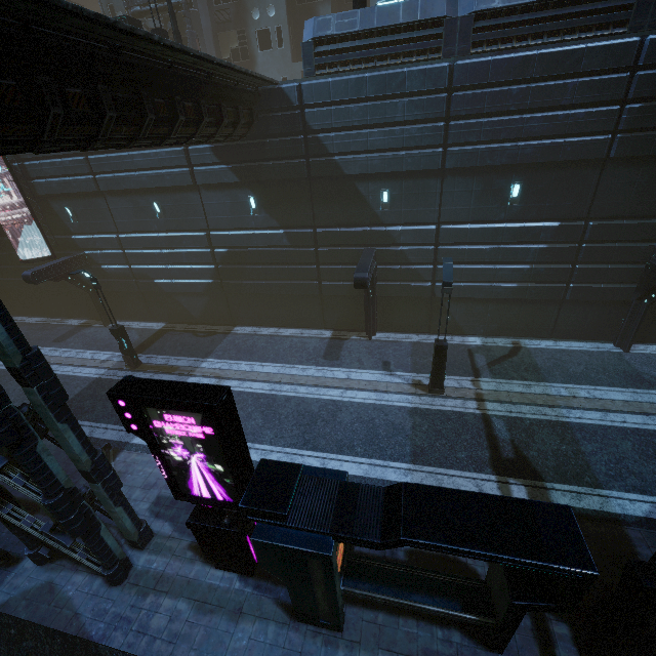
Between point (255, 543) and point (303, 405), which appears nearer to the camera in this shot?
point (255, 543)

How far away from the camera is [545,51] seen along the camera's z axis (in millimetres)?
11516

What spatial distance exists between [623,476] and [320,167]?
16040 mm

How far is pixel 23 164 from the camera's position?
18.2 metres

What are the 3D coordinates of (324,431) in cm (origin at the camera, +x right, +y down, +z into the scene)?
(-14, 401, 1278)

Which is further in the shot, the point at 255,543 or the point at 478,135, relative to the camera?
the point at 478,135

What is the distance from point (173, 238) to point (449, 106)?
49.5 feet

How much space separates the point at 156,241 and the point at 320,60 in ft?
41.0

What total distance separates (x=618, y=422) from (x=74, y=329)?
29895 millimetres

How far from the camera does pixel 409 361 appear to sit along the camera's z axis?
1622 cm

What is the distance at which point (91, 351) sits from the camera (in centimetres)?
1958

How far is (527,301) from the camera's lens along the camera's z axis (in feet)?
53.2

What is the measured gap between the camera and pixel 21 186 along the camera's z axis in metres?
18.6

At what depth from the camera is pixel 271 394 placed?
587 inches

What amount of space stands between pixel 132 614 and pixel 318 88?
18.3 metres

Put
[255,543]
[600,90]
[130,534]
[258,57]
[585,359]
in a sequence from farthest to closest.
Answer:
[258,57]
[585,359]
[600,90]
[130,534]
[255,543]

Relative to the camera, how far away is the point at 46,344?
20688 millimetres

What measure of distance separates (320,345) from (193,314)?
9103mm

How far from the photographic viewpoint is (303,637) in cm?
752

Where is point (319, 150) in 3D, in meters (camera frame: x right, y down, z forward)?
(-0.39, -7.94, 14.64)

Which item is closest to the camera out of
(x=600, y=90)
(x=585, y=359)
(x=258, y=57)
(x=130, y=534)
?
(x=130, y=534)

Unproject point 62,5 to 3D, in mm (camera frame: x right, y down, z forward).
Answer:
(-4346, -5267, 5359)

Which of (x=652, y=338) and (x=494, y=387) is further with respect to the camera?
(x=652, y=338)
